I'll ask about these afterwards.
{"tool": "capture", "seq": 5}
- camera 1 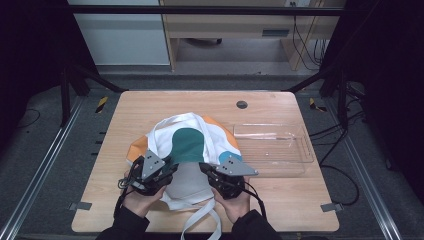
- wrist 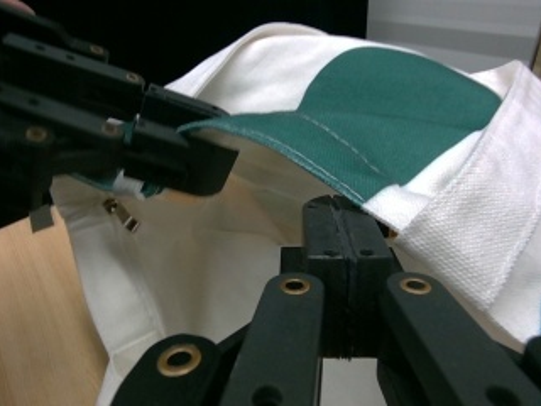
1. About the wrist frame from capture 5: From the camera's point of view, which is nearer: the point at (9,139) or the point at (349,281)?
The point at (349,281).
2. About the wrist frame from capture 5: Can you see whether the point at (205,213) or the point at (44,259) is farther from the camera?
The point at (44,259).
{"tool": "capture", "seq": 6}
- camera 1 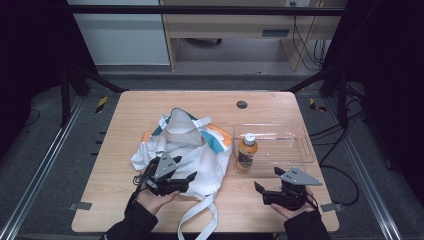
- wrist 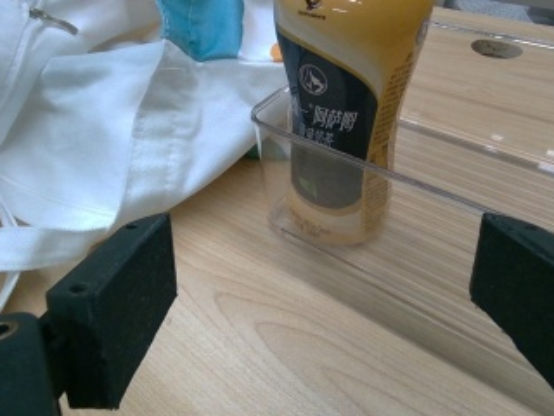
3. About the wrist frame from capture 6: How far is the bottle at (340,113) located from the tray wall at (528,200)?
About 15.8 centimetres.
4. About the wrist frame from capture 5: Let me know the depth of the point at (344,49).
About 19.6 centimetres.
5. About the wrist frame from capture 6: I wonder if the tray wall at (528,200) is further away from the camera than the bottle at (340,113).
Yes.
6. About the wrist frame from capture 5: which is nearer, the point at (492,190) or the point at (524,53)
The point at (492,190).
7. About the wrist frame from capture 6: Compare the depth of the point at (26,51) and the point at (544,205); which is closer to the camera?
The point at (544,205).
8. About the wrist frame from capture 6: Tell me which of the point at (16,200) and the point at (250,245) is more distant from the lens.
The point at (16,200).
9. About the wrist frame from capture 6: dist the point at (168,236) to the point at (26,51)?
About 27.2 centimetres.
